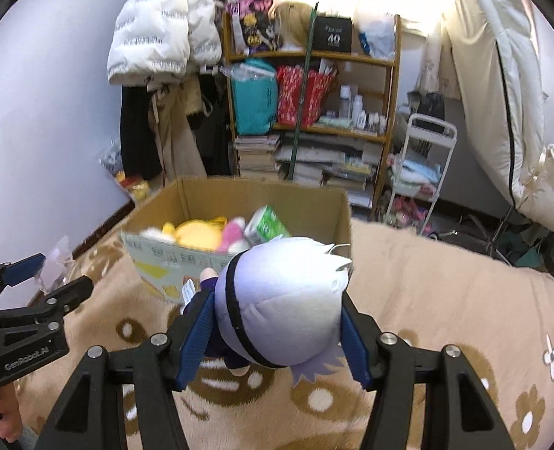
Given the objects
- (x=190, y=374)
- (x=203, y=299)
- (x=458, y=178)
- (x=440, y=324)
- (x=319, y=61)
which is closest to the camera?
(x=190, y=374)

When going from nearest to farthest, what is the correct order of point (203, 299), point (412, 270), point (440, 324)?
point (203, 299) → point (440, 324) → point (412, 270)

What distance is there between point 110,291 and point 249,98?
2.722 feet

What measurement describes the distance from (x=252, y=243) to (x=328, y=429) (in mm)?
241

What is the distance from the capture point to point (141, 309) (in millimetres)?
263

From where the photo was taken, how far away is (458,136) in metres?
0.874

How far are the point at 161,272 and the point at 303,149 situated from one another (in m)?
0.909

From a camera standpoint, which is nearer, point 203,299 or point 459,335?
point 203,299

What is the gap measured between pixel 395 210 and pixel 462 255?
2.210 feet

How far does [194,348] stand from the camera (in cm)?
7.7

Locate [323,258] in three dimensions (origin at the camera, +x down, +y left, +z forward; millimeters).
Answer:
(15, -21, 104)

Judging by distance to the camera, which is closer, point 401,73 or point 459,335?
point 459,335

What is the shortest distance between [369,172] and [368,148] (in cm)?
11.0

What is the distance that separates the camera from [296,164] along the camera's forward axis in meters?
1.034

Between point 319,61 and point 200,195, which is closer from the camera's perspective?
point 200,195

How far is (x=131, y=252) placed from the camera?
0.228 meters

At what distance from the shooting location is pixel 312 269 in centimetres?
9.7

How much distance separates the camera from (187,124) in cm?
92.4

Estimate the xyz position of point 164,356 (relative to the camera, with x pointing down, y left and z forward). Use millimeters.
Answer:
(45, 39, 63)

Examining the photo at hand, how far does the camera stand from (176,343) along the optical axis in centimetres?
6.8

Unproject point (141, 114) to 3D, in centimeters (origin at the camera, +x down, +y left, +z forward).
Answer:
(-47.3, 57.0, 78.4)

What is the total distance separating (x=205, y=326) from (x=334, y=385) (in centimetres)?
19.3

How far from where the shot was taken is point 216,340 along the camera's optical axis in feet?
0.359
